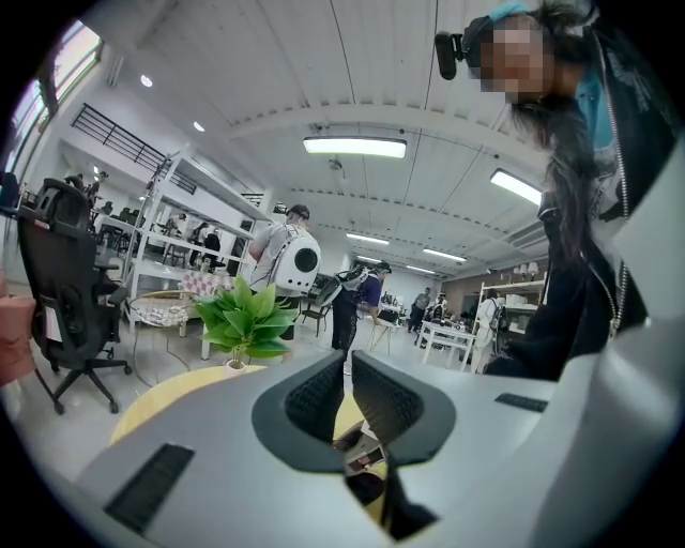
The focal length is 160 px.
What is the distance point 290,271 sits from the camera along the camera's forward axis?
1.182 meters

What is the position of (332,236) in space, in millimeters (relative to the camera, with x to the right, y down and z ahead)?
(-391, -1161, 4907)

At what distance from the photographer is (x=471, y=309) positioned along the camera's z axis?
3949 mm

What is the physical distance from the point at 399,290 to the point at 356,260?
1.648 m

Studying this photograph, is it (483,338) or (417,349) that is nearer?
(483,338)

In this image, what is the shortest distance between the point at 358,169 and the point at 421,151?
1.023 m

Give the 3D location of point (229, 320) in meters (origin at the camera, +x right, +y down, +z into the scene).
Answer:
(-0.136, 0.056, 0.164)

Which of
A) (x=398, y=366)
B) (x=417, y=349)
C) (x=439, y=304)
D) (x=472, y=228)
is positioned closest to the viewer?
(x=398, y=366)

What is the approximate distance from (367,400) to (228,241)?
5.591 meters

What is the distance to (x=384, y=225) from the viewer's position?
4.069m

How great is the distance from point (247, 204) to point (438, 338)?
145.11 inches

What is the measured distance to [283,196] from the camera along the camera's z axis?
3.627m

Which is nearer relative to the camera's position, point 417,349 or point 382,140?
point 382,140

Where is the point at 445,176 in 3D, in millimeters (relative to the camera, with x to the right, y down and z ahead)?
(1441, -1397, 1889)

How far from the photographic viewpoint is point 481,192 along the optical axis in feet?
6.121

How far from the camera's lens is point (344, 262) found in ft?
15.898

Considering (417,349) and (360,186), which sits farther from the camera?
(417,349)

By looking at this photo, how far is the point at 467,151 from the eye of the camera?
1.356m

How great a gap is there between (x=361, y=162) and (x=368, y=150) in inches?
27.87

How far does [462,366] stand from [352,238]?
4044 millimetres

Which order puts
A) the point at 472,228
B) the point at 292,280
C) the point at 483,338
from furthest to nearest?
the point at 472,228 → the point at 483,338 → the point at 292,280

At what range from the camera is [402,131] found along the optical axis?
1426mm

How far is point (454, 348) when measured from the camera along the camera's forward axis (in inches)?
101.54
